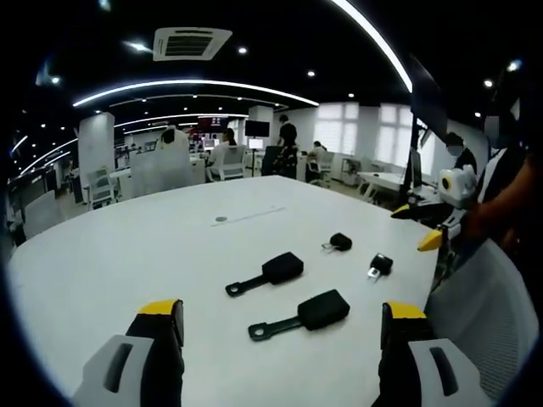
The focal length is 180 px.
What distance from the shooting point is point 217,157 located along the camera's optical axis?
265.4cm

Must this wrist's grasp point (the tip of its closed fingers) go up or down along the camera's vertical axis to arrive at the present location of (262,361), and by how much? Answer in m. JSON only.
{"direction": "down", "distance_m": 0.132}

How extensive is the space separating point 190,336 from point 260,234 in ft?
1.126

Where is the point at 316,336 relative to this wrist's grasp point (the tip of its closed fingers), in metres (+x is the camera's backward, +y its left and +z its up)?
(-0.109, -0.050, -0.118)

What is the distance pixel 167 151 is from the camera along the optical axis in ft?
3.319

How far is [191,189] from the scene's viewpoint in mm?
946

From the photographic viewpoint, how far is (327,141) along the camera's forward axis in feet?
15.001

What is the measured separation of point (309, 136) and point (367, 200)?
365.5 centimetres

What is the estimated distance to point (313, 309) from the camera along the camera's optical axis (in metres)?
0.246

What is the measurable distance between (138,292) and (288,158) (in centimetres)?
313.3

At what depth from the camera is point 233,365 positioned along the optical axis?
0.173m

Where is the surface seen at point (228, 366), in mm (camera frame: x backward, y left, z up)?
(-169, 69, -194)

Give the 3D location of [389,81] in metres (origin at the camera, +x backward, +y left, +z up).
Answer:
(-2.408, -2.261, 2.857)

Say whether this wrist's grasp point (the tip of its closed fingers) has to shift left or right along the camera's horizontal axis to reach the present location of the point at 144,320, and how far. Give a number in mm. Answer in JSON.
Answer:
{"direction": "left", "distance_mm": 74}

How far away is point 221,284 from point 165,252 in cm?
19.9

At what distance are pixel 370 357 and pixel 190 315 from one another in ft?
0.942

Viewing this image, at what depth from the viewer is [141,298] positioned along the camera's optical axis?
0.792ft

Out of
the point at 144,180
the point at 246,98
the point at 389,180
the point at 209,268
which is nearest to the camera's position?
the point at 209,268

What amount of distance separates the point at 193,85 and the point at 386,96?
5.065 meters

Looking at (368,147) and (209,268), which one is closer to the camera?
(209,268)

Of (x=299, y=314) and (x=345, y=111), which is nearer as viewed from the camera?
(x=299, y=314)

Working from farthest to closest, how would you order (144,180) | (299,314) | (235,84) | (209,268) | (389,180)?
(235,84) → (389,180) → (144,180) → (209,268) → (299,314)

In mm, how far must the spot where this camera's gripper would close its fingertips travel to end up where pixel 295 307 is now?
190

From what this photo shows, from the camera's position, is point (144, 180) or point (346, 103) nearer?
point (144, 180)

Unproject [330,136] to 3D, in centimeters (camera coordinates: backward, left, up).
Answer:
(-447.5, -135.5, 225.9)

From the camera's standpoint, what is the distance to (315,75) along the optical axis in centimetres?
327.0

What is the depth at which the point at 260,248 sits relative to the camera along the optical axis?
1.454 ft
